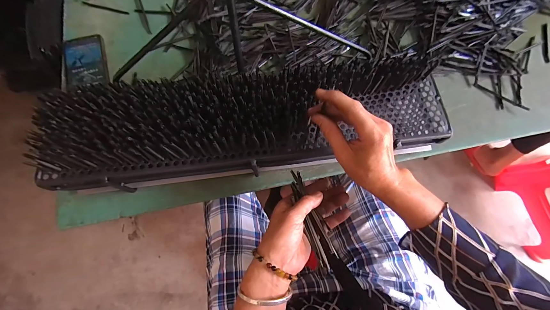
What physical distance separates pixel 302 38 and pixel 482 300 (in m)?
0.500

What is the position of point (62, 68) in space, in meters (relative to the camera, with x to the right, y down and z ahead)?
(-0.422, -0.171, 0.477)

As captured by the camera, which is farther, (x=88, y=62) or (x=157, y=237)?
(x=157, y=237)

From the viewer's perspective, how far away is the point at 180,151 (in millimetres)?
339

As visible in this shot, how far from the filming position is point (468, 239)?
0.261 m

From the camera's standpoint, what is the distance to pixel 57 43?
0.488 meters

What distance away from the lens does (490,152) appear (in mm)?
1027

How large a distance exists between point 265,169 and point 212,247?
0.609 feet

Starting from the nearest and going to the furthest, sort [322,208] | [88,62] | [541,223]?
[322,208], [88,62], [541,223]

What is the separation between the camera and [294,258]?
0.287 metres

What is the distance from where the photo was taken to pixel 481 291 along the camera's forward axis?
255mm

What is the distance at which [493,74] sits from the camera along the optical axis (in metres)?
0.497

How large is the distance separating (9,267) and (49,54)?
1.018 meters

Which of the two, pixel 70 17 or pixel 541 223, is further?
pixel 541 223

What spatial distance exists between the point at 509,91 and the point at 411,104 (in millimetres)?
286

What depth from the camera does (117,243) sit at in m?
0.963

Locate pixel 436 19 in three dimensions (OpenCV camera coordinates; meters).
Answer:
(0.344, -0.288, 0.511)

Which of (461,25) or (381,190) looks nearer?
(381,190)

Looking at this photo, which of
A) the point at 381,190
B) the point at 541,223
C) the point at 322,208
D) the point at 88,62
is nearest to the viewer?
the point at 381,190

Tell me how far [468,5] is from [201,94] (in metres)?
0.582

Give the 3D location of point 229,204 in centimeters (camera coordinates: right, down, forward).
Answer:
(-9.3, 10.0, 48.8)

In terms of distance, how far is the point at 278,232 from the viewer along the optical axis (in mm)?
281

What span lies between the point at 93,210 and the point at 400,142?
0.510 m
